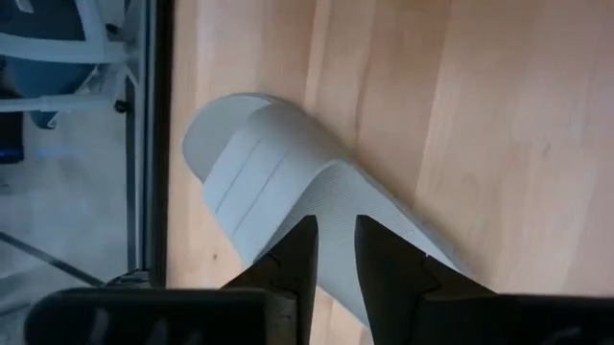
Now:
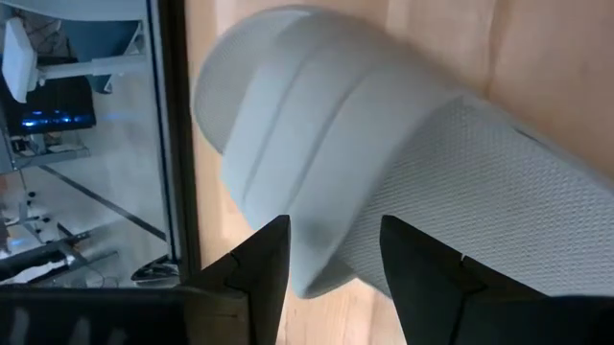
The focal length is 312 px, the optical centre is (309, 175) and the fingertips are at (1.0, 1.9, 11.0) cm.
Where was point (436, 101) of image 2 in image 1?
[329, 161]
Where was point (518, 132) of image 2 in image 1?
[371, 184]
